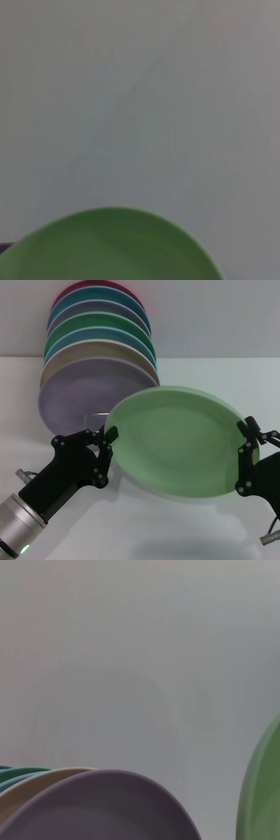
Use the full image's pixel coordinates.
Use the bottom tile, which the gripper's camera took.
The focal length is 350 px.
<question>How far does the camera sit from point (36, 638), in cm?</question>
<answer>38.7 cm</answer>
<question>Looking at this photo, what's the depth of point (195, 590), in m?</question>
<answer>0.500 m</answer>
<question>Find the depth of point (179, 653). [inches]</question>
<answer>18.7 in</answer>
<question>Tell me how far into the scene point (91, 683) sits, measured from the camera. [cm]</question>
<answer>41.1 cm</answer>
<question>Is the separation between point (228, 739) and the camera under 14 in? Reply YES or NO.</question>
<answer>NO</answer>
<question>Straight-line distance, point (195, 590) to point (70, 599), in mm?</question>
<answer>186 mm</answer>
